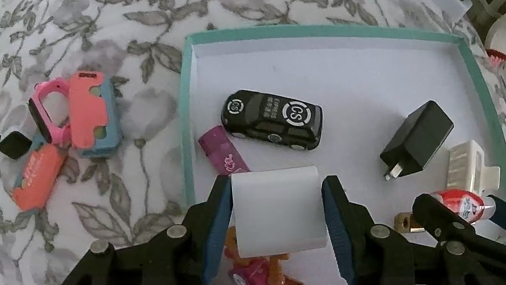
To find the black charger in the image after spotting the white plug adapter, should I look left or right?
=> right
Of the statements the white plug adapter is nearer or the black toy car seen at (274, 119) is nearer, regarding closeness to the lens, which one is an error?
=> the black toy car is nearer
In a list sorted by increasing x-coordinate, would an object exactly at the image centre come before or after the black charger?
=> before
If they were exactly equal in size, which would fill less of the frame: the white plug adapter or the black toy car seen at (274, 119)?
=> the black toy car
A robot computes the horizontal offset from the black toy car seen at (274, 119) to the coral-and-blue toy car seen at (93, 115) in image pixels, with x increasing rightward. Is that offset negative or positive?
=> negative
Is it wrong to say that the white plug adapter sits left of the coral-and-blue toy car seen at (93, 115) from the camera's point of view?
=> yes
